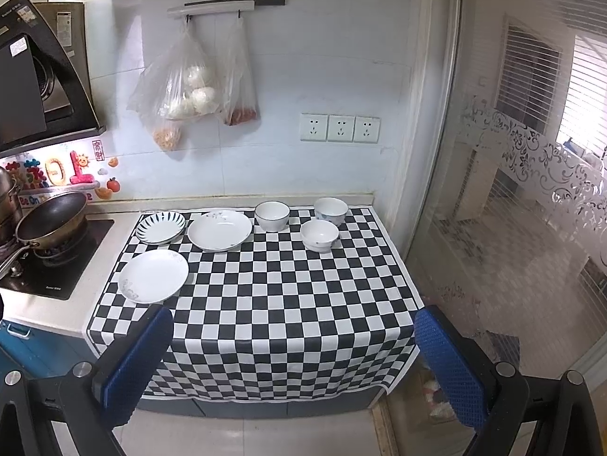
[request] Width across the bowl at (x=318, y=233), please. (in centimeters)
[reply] Roughly 11.2 centimetres.
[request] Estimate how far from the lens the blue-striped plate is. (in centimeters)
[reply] Roughly 92.0 centimetres.
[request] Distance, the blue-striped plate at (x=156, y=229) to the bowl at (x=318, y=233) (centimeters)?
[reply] Roughly 55.0 centimetres.
